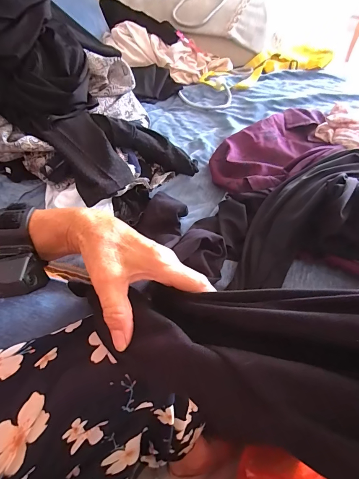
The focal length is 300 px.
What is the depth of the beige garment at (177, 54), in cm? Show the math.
Edges: (112, 28), (228, 71)
True size ≈ 35.0 cm
Size in the image = √((228 - 112)² + (71 - 28)²) = 124 px
Depth = focal length · true size / size in the image = 300 · 35.0 / 124 = 84.7 cm
